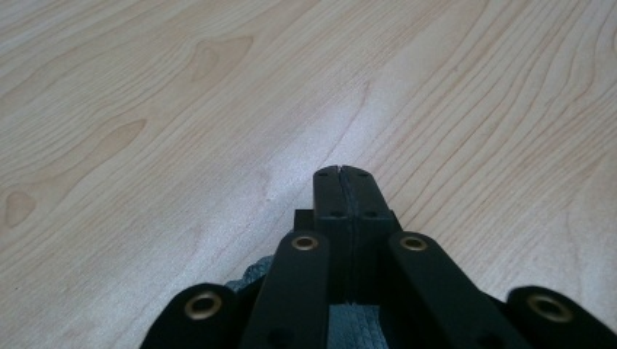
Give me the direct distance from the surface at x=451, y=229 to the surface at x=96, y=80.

17.2cm

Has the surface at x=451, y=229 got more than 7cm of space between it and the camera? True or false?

true

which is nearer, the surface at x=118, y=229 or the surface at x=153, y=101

the surface at x=118, y=229

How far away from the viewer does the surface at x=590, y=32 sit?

16.0cm

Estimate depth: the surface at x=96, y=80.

15.1cm

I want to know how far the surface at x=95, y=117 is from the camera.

14.2cm

